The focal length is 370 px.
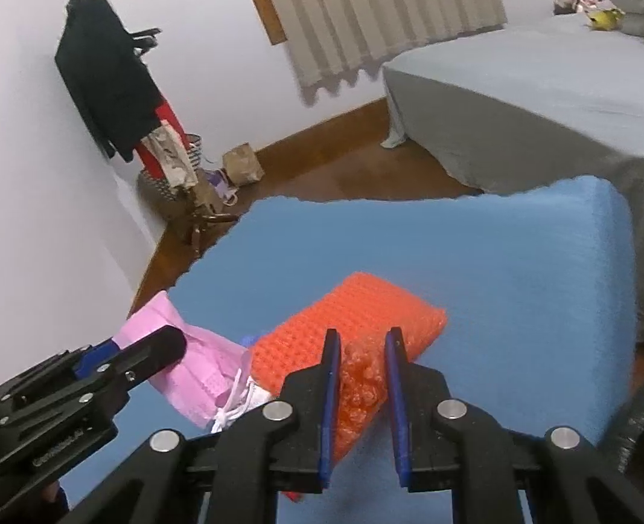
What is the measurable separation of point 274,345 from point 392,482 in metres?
0.134

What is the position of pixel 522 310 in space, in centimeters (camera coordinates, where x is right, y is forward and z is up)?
(17.3, 28.7, -4.4)

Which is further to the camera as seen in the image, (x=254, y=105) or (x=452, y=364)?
(x=254, y=105)

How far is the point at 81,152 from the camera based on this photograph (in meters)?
1.366

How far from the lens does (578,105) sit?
25.29 inches

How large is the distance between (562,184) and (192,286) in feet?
1.846

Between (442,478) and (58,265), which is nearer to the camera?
(442,478)

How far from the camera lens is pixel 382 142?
2114mm

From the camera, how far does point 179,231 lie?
203.5cm

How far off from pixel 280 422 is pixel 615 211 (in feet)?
1.491

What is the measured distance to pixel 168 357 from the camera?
0.564ft

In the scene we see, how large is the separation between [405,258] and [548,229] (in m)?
0.164

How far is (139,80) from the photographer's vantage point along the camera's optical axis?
122.4cm

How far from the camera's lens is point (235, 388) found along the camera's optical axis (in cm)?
17.2

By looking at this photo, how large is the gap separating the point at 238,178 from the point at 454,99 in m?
1.634

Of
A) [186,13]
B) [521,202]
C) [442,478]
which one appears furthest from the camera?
[186,13]

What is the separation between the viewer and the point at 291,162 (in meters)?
2.530

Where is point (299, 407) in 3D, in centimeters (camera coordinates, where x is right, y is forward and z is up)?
(-0.6, 8.4, -3.4)

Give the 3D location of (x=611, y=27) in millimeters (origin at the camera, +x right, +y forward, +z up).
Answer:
(1404, 1133, 1164)

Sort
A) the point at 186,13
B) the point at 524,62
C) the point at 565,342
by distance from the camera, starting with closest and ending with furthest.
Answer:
the point at 565,342 < the point at 524,62 < the point at 186,13

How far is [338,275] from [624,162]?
56.3 centimetres

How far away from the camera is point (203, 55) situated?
206.7cm

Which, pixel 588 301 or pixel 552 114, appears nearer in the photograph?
pixel 588 301
